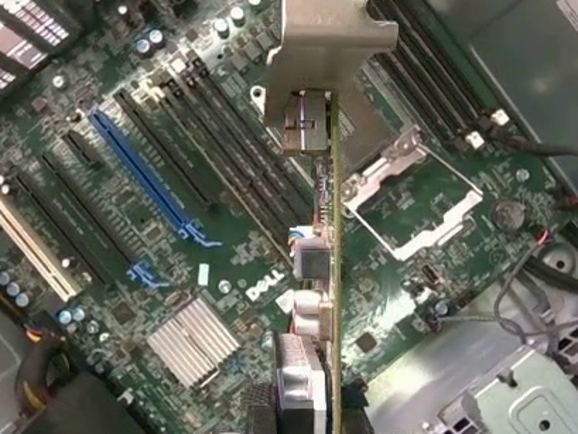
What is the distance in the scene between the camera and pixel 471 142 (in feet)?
1.133

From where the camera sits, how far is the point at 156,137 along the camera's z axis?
1.118 feet

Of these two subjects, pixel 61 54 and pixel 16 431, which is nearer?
pixel 16 431

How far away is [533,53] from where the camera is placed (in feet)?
0.997

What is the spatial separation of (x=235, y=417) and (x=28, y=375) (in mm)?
134

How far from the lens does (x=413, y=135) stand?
356 mm

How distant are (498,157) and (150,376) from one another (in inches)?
10.44

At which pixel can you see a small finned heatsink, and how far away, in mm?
(192, 344), 346 mm

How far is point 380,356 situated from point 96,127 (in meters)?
0.231

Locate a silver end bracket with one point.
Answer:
(324, 30)

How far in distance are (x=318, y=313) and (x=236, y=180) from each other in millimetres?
209

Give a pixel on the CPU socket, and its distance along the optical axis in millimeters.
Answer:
[416,184], 362 millimeters

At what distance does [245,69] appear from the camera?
0.349 m

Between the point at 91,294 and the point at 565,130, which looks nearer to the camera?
the point at 565,130

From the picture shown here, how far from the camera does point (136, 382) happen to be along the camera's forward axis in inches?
13.87

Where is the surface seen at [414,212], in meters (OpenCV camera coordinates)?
(0.081, -0.003, 0.362)

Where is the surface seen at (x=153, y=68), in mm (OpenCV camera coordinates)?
(-85, -93, 348)

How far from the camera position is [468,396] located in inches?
11.59

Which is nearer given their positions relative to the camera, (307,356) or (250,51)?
(307,356)

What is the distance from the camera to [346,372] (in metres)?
0.362

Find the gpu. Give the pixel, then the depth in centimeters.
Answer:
(310,369), 14.1 centimeters
